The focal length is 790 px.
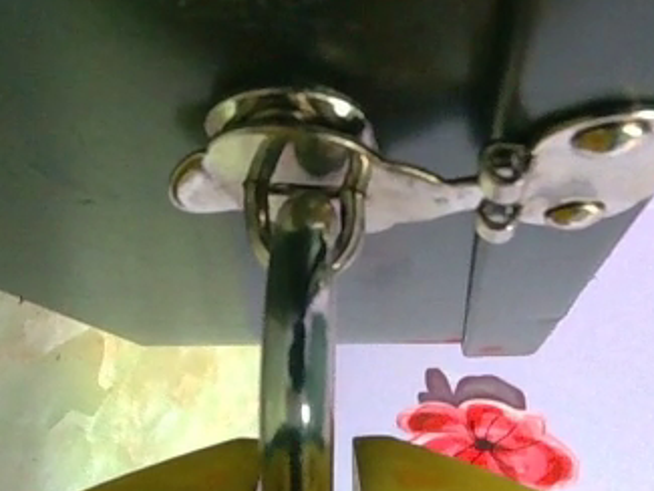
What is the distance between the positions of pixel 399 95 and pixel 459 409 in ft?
1.75

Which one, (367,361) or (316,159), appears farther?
(367,361)

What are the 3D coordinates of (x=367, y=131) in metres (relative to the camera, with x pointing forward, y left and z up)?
(0.070, -0.004, 0.010)

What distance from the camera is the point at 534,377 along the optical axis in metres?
0.58

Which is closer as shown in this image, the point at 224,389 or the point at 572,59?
the point at 572,59

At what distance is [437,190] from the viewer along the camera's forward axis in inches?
3.17

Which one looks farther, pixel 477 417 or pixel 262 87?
pixel 477 417

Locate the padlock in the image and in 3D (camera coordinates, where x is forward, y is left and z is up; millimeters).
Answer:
[294,345], at (66, 3, -8)

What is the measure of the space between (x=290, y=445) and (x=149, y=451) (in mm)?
263

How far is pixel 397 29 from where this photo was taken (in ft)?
0.19

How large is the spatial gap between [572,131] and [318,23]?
2.6cm

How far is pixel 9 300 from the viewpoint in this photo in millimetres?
194

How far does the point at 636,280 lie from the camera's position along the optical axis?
1.967 ft

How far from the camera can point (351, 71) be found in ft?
0.21

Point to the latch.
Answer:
(411,194)

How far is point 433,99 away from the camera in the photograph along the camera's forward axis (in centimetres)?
6.8

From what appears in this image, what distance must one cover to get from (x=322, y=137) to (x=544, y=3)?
0.070 feet

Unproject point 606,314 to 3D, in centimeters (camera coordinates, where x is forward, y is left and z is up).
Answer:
(59.2, -20.5, -5.0)

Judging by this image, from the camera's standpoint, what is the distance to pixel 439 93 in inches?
2.62
